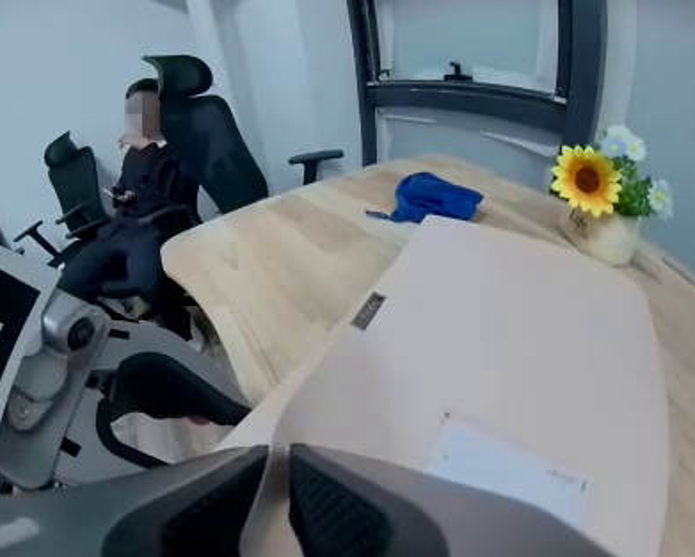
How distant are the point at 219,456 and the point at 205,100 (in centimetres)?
119.8

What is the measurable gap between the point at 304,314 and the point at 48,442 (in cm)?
24.3

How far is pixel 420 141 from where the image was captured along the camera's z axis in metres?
1.153

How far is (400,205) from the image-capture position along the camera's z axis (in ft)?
1.428

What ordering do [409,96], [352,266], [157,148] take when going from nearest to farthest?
[352,266] < [157,148] < [409,96]

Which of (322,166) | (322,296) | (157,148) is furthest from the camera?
(322,166)

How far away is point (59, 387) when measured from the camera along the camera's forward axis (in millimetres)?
67

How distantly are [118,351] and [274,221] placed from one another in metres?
0.382

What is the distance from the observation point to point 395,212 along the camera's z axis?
443 millimetres

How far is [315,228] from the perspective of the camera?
431 mm

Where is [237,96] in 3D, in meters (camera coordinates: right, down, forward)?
(-0.602, -1.121, 1.392)

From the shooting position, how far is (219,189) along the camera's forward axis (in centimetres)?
83.2

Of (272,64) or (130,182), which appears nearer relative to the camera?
(130,182)

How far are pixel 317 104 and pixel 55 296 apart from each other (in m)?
1.268

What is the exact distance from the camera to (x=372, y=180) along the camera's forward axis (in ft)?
1.934

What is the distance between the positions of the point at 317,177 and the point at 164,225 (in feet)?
2.377

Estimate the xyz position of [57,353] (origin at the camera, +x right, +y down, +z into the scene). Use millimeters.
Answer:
(-127, 30, 73)

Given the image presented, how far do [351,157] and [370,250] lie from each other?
1111 mm

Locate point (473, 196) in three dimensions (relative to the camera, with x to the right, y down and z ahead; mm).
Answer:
(195, -126, 408)

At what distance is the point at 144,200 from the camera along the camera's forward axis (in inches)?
36.47

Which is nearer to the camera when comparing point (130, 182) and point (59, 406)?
point (59, 406)

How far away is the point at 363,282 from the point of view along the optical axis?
0.320m

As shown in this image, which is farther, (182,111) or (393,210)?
(182,111)
